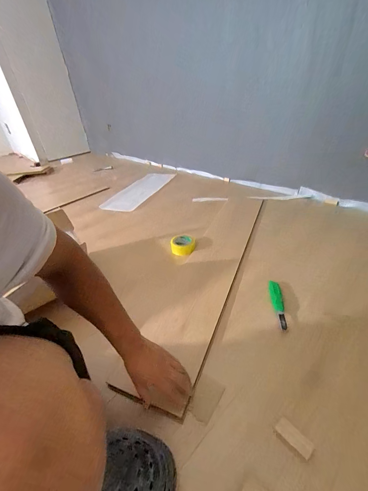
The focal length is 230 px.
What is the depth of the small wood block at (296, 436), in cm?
46.1
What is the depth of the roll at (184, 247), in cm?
105.9
